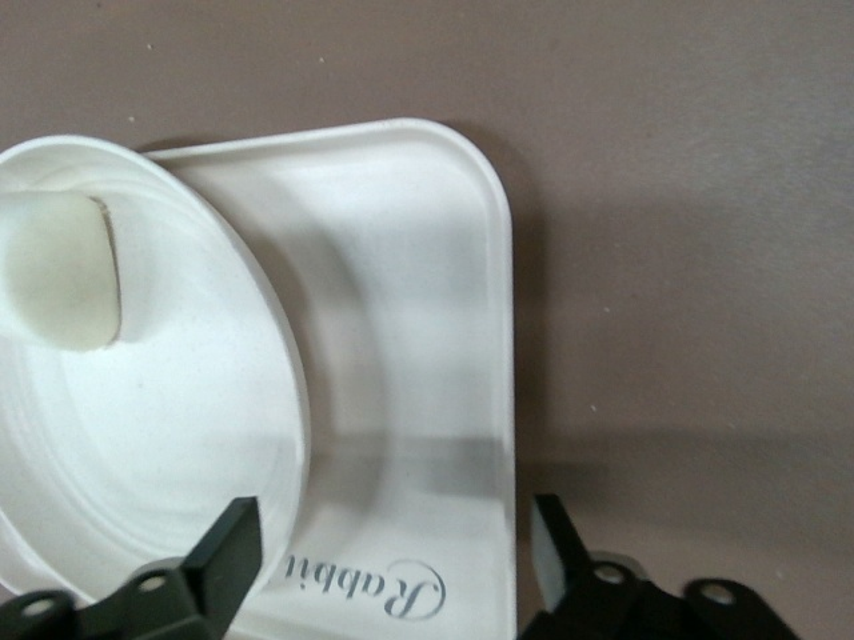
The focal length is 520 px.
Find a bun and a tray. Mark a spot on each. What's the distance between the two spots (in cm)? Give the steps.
Bun: pixel (60, 274), depth ≈ 19.6 cm
Tray: pixel (414, 307), depth ≈ 17.6 cm
Offset in the image plane ≈ 13.7 cm
Depth offset = 19.6 - 17.6 = 2.0 cm
Straight-line distance = √(offset in the image plane² + depth offset²) = √(13.7² + 2.0²) = 13.8 cm
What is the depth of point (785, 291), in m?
0.14
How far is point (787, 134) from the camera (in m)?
0.13
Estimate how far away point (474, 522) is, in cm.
18.3
